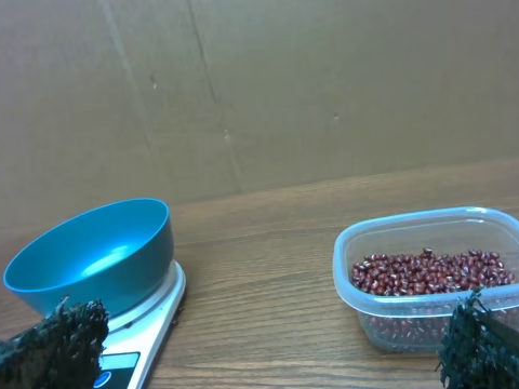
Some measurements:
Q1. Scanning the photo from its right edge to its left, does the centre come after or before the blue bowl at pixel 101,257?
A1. Before

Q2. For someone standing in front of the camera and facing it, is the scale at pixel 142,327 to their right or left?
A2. Right

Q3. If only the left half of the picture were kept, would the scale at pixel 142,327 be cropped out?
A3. No

